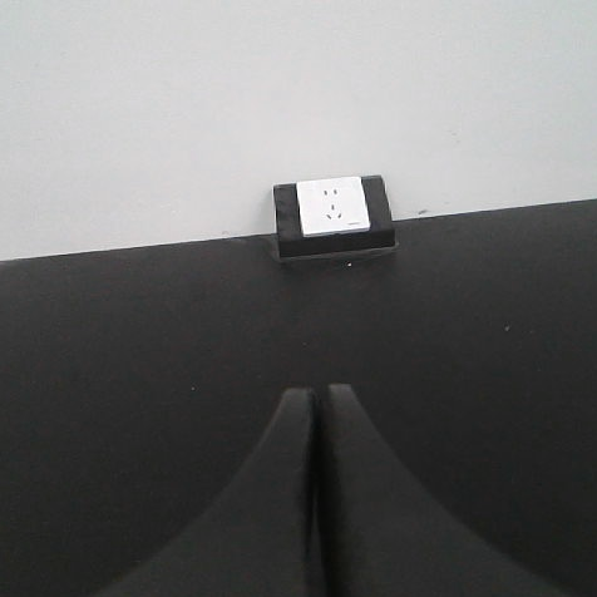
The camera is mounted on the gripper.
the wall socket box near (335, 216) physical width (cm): 14.3
